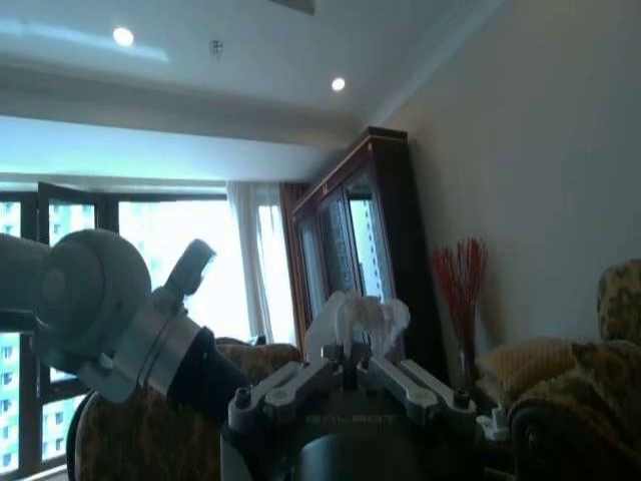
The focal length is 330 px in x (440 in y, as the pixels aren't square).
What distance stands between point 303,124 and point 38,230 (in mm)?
2594

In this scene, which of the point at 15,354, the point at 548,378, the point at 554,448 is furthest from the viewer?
the point at 15,354

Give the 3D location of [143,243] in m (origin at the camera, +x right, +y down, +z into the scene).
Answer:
(-1.933, -0.032, 3.451)

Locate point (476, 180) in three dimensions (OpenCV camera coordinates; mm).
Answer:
(1058, -347, 2268)

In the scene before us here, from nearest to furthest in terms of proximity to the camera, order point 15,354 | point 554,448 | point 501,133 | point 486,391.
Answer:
point 554,448 → point 486,391 → point 501,133 → point 15,354

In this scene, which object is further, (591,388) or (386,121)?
(386,121)

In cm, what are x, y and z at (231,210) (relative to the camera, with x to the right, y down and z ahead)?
(-109.1, -31.8, 382.2)

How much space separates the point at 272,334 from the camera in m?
3.693

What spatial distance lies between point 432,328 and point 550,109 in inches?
52.98

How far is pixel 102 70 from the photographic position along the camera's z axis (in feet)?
7.344

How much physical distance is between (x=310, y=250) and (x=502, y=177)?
2.007 meters

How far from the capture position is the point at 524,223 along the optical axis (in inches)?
78.67

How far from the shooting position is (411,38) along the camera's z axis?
250.9cm

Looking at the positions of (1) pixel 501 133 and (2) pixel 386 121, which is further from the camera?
(2) pixel 386 121

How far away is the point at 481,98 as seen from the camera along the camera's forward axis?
7.265ft

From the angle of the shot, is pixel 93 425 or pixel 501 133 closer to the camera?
pixel 93 425

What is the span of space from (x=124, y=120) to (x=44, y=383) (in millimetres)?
2166

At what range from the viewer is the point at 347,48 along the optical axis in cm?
249.9

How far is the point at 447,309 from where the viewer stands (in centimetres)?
253.2

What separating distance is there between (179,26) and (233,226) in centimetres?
197.7

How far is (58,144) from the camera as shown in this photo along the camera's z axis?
8.032ft

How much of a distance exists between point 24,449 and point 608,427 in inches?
165.83

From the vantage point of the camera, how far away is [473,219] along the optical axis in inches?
90.62
